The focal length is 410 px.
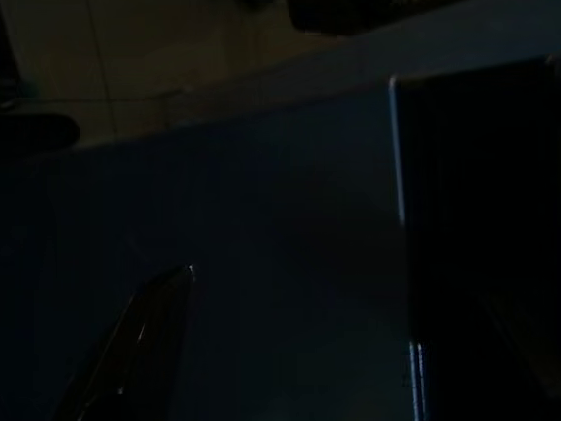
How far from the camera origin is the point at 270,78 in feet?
2.575

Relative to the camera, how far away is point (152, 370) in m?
0.078

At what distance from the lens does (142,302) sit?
0.085 metres

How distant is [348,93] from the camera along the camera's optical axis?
0.131m

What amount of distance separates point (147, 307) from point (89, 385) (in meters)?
0.020

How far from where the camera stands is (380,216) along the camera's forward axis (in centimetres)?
13.1

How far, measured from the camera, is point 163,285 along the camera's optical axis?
92 millimetres

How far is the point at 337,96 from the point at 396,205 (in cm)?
4.1

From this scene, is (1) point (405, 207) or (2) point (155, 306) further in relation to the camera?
(1) point (405, 207)

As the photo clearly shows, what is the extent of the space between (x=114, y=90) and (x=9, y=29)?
221 mm

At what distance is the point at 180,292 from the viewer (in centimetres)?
9.7

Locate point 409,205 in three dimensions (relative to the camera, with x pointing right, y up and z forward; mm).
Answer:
(40, 2, 126)

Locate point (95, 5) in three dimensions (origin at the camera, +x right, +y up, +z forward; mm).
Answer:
(-416, 461, 885)

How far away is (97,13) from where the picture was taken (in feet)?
2.915

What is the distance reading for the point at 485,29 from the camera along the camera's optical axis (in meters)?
0.539

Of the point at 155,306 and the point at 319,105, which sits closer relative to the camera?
the point at 155,306

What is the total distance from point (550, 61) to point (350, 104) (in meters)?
0.054

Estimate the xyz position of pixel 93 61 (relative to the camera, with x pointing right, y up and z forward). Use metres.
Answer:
(-0.416, 0.332, 0.878)
